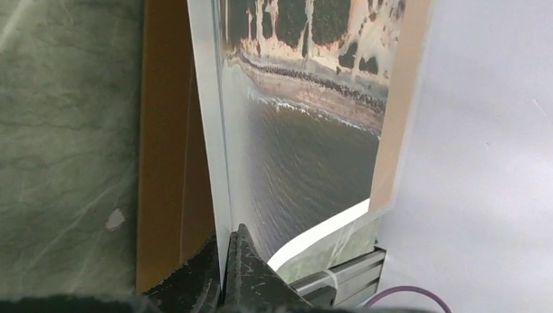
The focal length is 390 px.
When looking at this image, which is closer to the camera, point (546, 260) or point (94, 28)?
point (94, 28)

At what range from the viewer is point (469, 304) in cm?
52.6

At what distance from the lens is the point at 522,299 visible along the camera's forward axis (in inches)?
19.50

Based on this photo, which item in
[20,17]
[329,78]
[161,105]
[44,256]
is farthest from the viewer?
[329,78]

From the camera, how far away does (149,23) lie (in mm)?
170

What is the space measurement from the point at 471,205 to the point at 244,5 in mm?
447

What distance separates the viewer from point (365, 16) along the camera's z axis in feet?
1.155

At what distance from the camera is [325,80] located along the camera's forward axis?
31.5 centimetres

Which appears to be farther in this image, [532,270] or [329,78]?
[532,270]

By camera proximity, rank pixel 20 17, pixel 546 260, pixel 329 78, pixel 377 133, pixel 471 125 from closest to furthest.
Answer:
pixel 20 17
pixel 329 78
pixel 377 133
pixel 546 260
pixel 471 125

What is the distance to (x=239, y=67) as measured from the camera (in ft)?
0.724

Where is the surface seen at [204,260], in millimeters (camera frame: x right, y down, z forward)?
(-19, 27, 99)

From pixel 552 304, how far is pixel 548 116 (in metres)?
0.227

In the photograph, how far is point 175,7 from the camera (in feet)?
0.590

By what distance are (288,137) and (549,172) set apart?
38.3cm

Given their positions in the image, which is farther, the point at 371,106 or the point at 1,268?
the point at 371,106

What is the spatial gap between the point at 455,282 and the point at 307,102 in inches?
15.28

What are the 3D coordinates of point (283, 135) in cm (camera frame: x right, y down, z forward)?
(0.5, -1.5, 27.9)

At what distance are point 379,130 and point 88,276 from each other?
0.349 m

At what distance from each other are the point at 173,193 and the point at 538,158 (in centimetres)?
47.8

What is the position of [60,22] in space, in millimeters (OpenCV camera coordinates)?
(-79, -49, 140)

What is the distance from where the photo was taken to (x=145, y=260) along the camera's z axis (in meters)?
0.196

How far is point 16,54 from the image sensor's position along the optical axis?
13.0 cm
